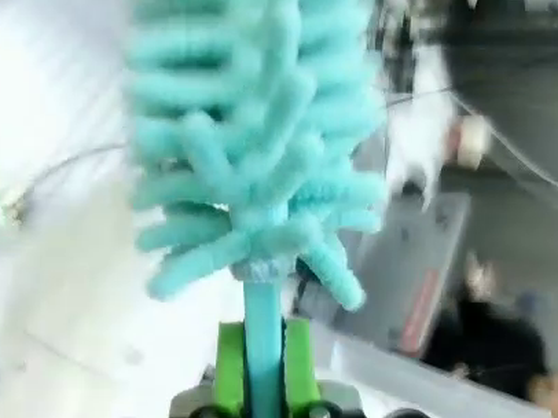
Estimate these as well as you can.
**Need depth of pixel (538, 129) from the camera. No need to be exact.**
~290 cm

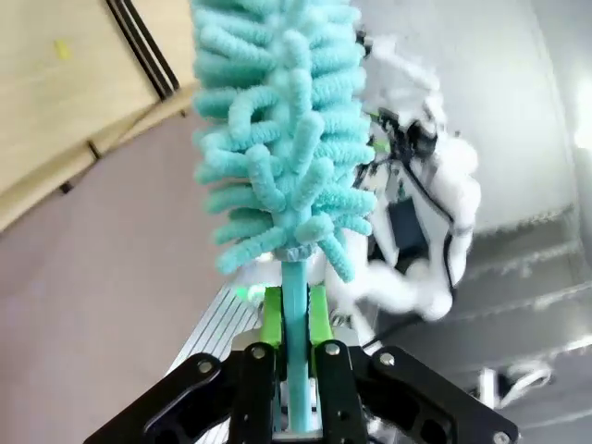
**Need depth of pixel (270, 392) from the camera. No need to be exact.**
~9 cm

